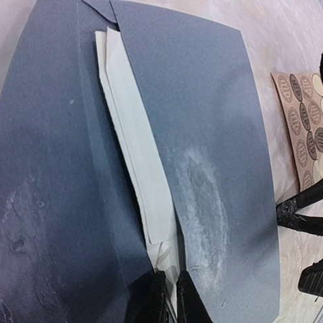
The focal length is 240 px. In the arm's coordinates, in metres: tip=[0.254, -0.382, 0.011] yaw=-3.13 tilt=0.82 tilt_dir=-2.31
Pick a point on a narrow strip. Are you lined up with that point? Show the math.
Narrow strip: at (134, 155)
Spot straight below the gripper: (168, 277)
Offset right in the picture ~ -0.015 m
Offset up in the picture ~ 0.053 m
Picture right, in the arm's axes = (cos(yaw), sin(yaw)) = (cos(-3.13), sin(-3.13)) = (-1.000, -0.012)
Picture up, in the arm's axes = (-sin(yaw), cos(yaw)) = (0.012, -1.000)
Move = offset right * picture right + offset up * picture up = -0.015 * (-1.000, -0.012) + 0.053 * (0.012, -1.000) = (0.016, -0.053) m
Goal = tip + move = (0.254, -0.382) + (0.016, -0.053) = (0.270, -0.435) m
Length of the move = sqrt(0.016**2 + (-0.053)**2) = 0.055 m
Lined up (within 0.02 m)? 0.055 >= 0.02, so no
